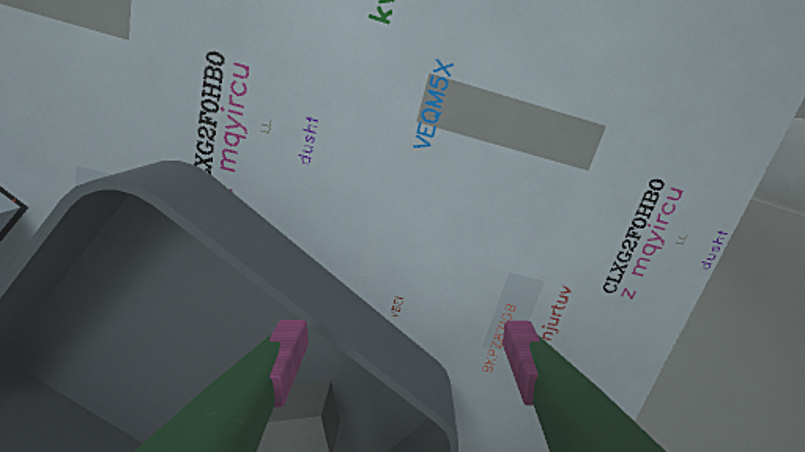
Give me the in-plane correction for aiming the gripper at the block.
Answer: 4.8 cm to the left; 6.2 cm down
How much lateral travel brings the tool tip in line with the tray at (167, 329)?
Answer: 11.0 cm to the left
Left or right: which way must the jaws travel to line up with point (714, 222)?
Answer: right
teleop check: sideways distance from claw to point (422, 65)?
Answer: 0.7 cm to the right
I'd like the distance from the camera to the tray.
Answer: approximately 19.2 cm
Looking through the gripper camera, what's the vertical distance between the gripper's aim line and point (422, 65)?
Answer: 8.7 cm up
